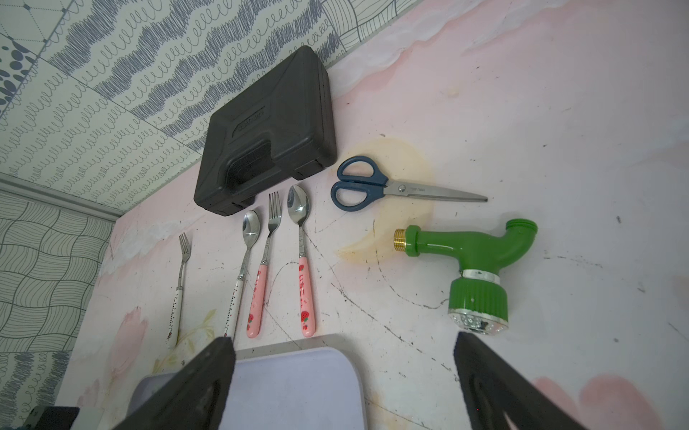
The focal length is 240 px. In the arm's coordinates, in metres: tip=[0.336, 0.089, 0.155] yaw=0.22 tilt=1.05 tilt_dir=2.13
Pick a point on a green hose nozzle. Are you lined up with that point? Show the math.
Green hose nozzle: pixel (484, 253)
Where the gripper would land if it went straight down: (424, 351)
Error right in the picture ≈ 0.060 m
Error up in the picture ≈ 0.061 m
Picture right, in the arm's axes = (cos(yaw), sin(yaw)) = (cos(0.22), sin(0.22)) = (0.976, 0.218)
Picture up, in the arm's axes = (-sin(yaw), cos(yaw)) = (-0.218, 0.976)
Move = error right · picture right + error up · picture up = 0.060 · (0.976, 0.218) + 0.061 · (-0.218, 0.976) = (0.045, 0.073) m
Goal = tip + move = (0.336, 0.089) + (0.045, 0.073) = (0.381, 0.162) m
Length of the move = √(0.045² + 0.073²) = 0.086 m
Lined up (within 0.02 m)? 0.086 ≥ 0.02, so no
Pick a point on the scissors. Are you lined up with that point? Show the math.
Scissors: pixel (376, 184)
Where the gripper would land if it went straight down: (424, 351)
Error right in the picture ≈ -0.026 m
Error up in the picture ≈ 0.157 m
Picture right, in the arm's axes = (cos(yaw), sin(yaw)) = (cos(0.22), sin(0.22)) = (0.976, 0.218)
Picture up, in the arm's axes = (-sin(yaw), cos(yaw)) = (-0.218, 0.976)
Move = error right · picture right + error up · picture up = -0.026 · (0.976, 0.218) + 0.157 · (-0.218, 0.976) = (-0.060, 0.148) m
Goal = tip + move = (0.336, 0.089) + (-0.060, 0.148) = (0.276, 0.237) m
Length of the move = √((-0.060)² + 0.148²) = 0.160 m
Lined up (within 0.02 m)? 0.160 ≥ 0.02, so no
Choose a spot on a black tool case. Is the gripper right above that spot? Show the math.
Black tool case: pixel (271, 132)
Where the gripper would land if it went straight down: (424, 351)
Error right in the picture ≈ -0.148 m
Error up in the picture ≈ 0.240 m
Picture right, in the arm's axes = (cos(yaw), sin(yaw)) = (cos(0.22), sin(0.22)) = (0.976, 0.218)
Picture up, in the arm's axes = (-sin(yaw), cos(yaw)) = (-0.218, 0.976)
Move = error right · picture right + error up · picture up = -0.148 · (0.976, 0.218) + 0.240 · (-0.218, 0.976) = (-0.197, 0.202) m
Goal = tip + move = (0.336, 0.089) + (-0.197, 0.202) = (0.139, 0.291) m
Length of the move = √((-0.197)² + 0.202²) = 0.282 m
Lined up (within 0.02 m)? 0.282 ≥ 0.02, so no
